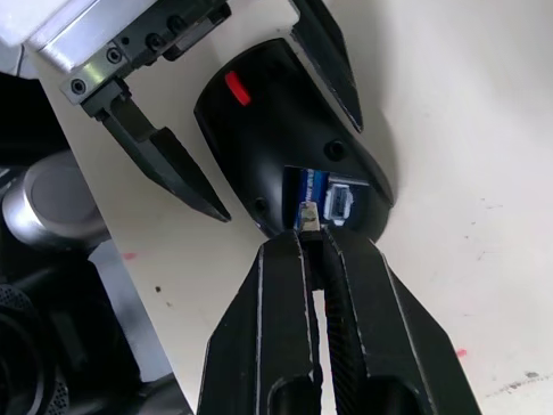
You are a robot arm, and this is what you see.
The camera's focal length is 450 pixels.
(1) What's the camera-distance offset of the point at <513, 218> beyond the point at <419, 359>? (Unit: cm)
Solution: approx. 12.3 centimetres
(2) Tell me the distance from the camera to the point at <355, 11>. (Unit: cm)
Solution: approx. 20.1 centimetres
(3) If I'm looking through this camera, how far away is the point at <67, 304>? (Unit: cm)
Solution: approx. 35.5 centimetres
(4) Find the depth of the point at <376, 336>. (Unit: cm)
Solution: approx. 6.3 centimetres
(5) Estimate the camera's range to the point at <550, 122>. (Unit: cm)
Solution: approx. 17.9 centimetres
